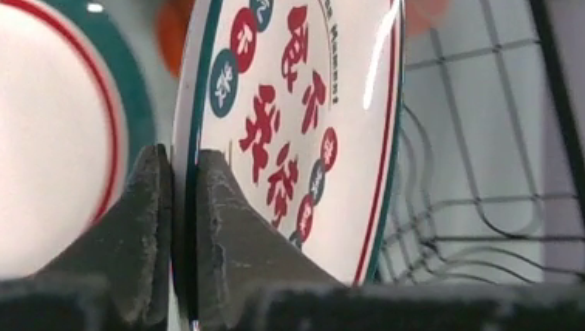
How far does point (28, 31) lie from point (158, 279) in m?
0.306

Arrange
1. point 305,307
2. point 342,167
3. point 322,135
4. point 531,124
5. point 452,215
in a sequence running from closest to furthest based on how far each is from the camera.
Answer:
point 305,307, point 322,135, point 342,167, point 452,215, point 531,124

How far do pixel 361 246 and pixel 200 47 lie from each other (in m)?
0.161

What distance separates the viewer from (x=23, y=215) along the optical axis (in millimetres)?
339

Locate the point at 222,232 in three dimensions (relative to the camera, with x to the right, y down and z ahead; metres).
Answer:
(-0.010, 0.009, 0.095)

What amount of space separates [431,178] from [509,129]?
0.745 ft

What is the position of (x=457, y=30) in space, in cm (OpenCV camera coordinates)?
(18.6, -15.6, 78.0)

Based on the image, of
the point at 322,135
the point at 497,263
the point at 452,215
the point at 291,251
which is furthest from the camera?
the point at 497,263

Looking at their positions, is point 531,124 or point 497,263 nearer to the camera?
point 497,263

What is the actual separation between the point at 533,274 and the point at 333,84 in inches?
27.29

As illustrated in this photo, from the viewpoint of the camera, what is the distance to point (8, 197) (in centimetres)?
33.4

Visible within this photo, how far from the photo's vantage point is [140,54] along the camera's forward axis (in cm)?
42.4

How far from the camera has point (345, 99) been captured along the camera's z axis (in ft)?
0.819

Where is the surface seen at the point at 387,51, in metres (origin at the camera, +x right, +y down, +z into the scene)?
(0.037, -0.045, 0.266)

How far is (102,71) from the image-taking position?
375mm

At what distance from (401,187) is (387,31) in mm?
383

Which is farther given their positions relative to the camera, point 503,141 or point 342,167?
point 503,141

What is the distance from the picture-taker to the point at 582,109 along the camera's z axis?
0.996 metres

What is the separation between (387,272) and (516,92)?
1.308ft

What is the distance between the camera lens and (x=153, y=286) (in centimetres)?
7.5

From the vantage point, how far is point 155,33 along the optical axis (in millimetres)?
435

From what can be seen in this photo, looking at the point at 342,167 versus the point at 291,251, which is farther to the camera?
the point at 342,167

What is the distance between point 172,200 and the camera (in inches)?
4.50
